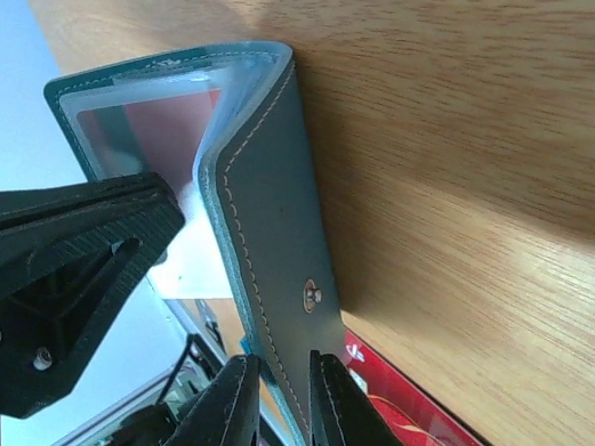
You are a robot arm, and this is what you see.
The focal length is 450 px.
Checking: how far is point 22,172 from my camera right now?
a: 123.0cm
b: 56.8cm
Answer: b
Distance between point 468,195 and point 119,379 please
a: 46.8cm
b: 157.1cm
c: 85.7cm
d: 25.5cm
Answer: c
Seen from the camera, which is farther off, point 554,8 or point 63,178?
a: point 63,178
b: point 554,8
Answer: a
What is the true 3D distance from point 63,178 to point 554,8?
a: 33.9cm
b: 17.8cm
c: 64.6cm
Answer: c
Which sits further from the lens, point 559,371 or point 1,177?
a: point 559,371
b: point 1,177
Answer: b
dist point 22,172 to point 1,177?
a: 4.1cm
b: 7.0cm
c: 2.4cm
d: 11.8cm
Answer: c
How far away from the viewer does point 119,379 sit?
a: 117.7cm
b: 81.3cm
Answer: b
